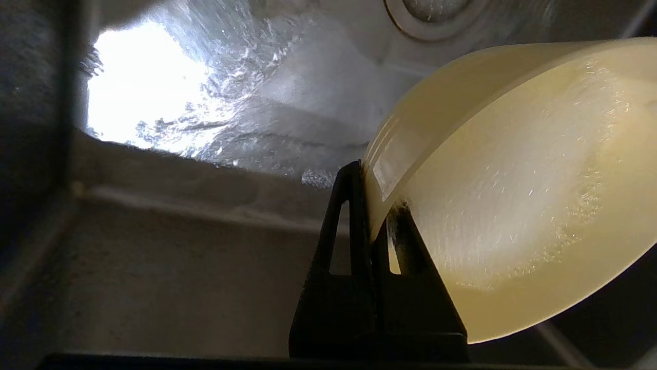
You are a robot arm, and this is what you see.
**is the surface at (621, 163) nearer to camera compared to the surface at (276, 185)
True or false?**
true

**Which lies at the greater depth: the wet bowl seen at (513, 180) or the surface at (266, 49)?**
The surface at (266, 49) sits farther back.

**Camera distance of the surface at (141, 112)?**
It's roughly 0.248 m from the lens.

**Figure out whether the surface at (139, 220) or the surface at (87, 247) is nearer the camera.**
The surface at (87, 247) is in front.

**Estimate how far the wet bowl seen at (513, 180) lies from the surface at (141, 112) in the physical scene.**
About 0.250 m, straight-line.

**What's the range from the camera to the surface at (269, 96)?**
I'd say 0.277 m.

